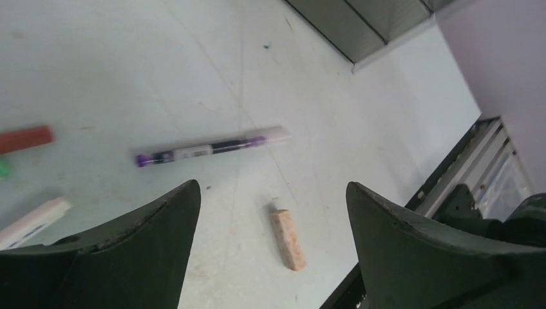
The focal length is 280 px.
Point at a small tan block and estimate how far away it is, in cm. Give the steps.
Location: (281, 219)
Edge pixels: (278, 210), (297, 270)
Span in the image = √((297 - 278)² + (270 - 210)²) = 63 px
True span ≈ 5.6 cm
Depth = focal length · true span / span in the image = 280 · 5.6 / 63 = 24.9 cm
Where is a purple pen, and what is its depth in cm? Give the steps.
Location: (260, 138)
Edge pixels: (135, 160), (289, 132)
Span in the image = √((289 - 135)² + (160 - 132)²) = 157 px
True span ≈ 14.6 cm
Depth = focal length · true span / span in the image = 280 · 14.6 / 157 = 26.0 cm
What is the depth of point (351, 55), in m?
0.348
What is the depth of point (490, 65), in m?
0.501
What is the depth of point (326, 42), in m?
0.339
